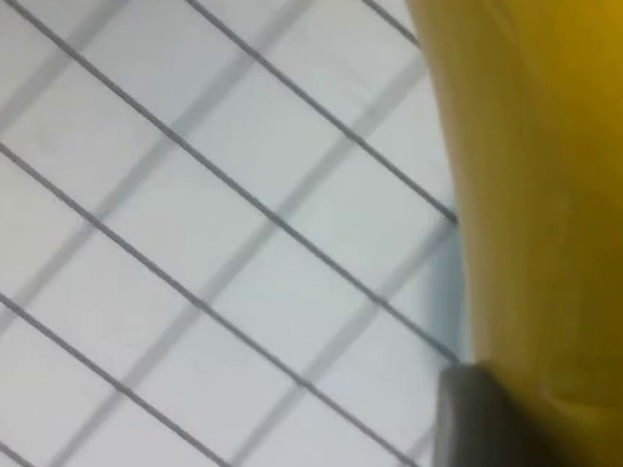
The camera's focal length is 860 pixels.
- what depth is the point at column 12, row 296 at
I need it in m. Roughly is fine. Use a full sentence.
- The distance between the lens and the point at column 12, row 296 is 0.31 m.
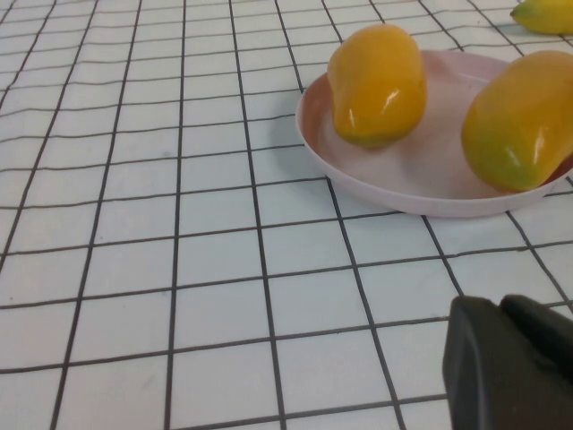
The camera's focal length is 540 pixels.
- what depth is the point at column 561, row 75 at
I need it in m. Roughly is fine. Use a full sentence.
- The distance between the lens and the point at column 561, row 75 is 0.30 m.
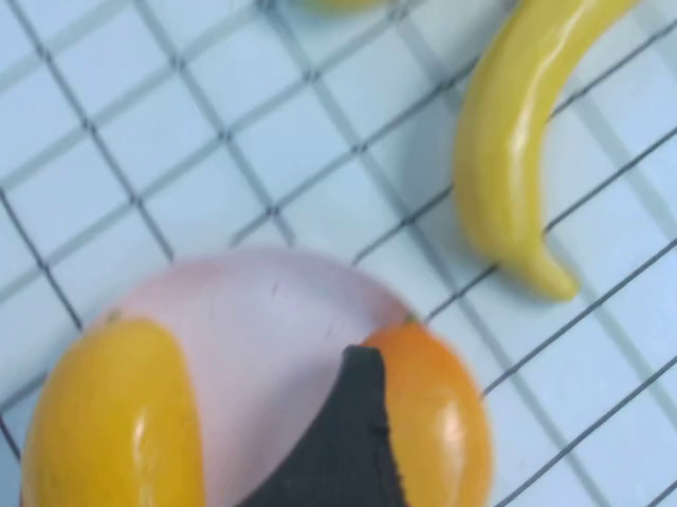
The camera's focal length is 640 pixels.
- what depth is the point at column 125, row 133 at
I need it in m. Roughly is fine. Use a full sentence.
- The distance between the lens and the point at column 125, row 133 is 0.30 m.
